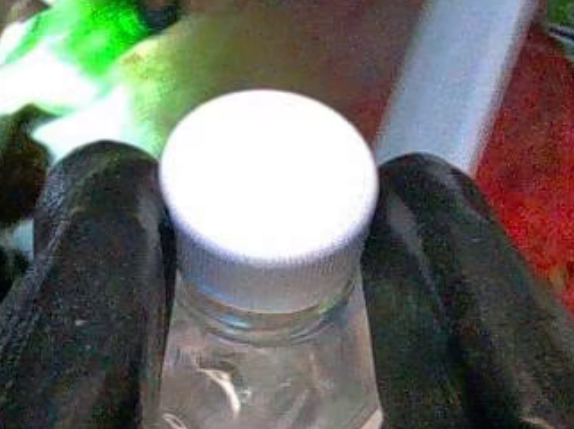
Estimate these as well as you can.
Q1. Quick check: the white cap wider than 1.2 cm? Answer yes or no.
A1. yes

Q2. Compute the depth of the white cap in camera coordinates. (in cm)
A2. roughly 9.1 cm

